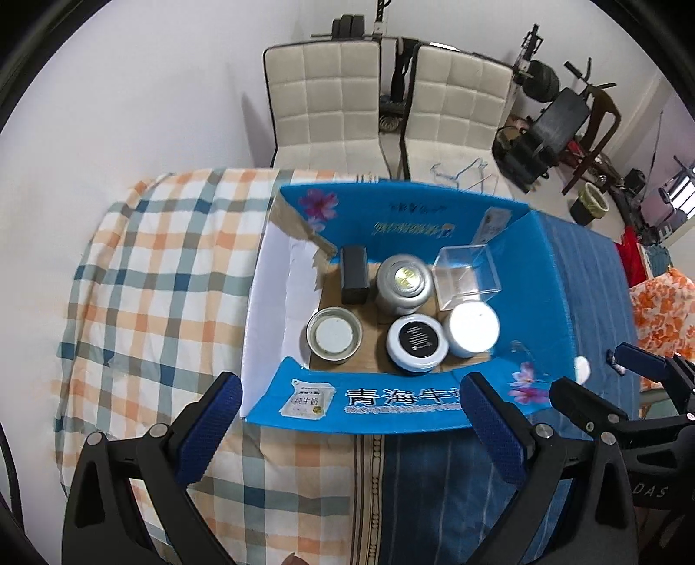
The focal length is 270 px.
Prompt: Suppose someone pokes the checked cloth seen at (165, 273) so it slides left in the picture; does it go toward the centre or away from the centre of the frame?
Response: away from the centre

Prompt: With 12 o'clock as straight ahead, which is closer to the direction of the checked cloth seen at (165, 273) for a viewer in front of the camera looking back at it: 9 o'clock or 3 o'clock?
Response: 3 o'clock

